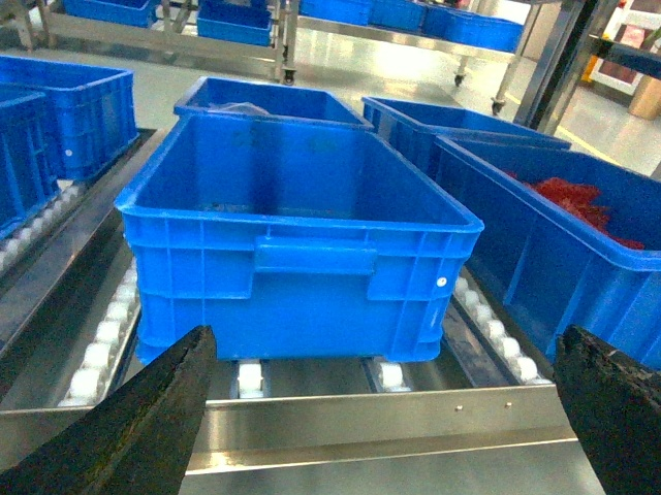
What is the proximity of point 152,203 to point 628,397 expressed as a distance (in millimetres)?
394

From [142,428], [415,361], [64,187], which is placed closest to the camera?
[142,428]

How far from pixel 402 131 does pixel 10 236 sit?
733 millimetres

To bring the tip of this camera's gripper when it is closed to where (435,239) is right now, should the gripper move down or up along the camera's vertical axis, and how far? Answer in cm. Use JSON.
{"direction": "up", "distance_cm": 3.8}

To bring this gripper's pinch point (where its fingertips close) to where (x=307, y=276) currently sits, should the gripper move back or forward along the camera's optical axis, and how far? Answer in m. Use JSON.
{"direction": "forward", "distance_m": 0.262}

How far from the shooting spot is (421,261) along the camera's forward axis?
0.381 meters

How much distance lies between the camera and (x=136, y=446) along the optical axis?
0.230ft

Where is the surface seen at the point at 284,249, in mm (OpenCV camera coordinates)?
(-43, -6, 331)

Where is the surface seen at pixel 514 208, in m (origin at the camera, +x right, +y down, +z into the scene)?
(0.241, -0.066, 0.558)

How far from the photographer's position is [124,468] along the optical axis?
67 millimetres

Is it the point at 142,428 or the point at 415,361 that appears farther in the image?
the point at 415,361

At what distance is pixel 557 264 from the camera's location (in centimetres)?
48.1

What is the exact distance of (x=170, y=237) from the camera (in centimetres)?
32.1

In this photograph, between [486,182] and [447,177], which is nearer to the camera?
[486,182]

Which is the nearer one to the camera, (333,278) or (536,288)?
(333,278)

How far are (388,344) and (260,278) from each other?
161 mm

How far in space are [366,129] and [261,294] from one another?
469 millimetres

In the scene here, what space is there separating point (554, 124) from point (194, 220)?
1087 mm

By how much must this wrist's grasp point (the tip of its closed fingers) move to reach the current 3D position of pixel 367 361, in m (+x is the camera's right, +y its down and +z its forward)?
(0.023, 0.090, 0.344)

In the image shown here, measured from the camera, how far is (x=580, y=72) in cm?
103.0

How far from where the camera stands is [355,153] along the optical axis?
2.443 feet

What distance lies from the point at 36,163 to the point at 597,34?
122.4 cm

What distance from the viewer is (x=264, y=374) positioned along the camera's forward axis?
40.8cm

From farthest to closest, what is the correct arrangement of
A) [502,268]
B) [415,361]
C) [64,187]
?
[64,187] → [502,268] → [415,361]

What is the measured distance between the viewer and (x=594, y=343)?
0.089 metres

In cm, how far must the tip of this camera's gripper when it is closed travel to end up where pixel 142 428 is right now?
5.3

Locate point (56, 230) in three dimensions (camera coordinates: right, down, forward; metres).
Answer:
(-0.441, -0.042, 0.638)
